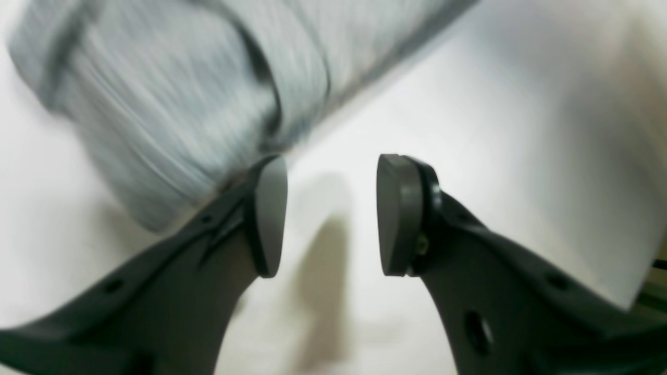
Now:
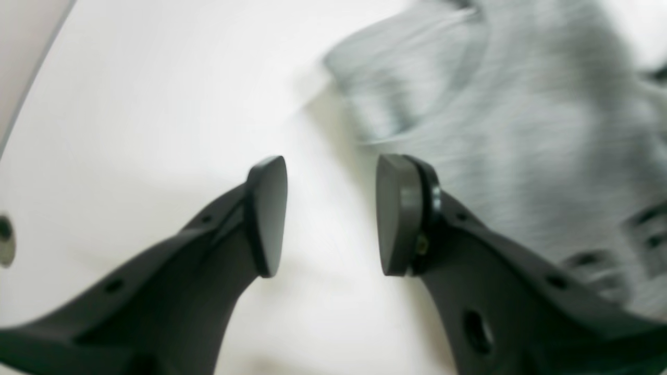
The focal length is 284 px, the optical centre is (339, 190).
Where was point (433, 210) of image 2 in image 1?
on the gripper
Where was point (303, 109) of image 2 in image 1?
out of view
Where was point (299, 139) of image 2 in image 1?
out of view
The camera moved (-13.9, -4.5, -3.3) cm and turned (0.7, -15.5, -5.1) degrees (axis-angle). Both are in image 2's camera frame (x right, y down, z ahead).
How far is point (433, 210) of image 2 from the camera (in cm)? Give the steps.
Same point in image 1: it moves with the camera, so can't triangulate
Estimated depth ~ 8.2 cm
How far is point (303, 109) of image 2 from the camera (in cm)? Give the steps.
Same point in image 1: out of view, so can't triangulate
Estimated depth ~ 21.2 cm
